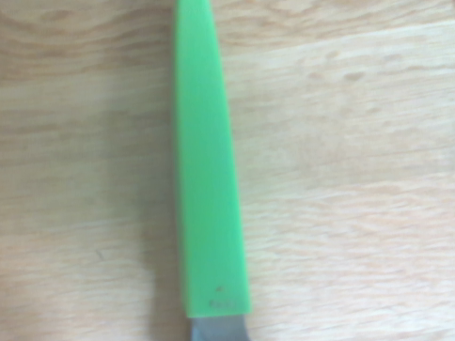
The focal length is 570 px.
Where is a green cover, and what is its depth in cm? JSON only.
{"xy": [211, 243], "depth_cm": 16.5}
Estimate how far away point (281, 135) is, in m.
0.189
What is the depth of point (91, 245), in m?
0.188
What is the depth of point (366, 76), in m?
0.190
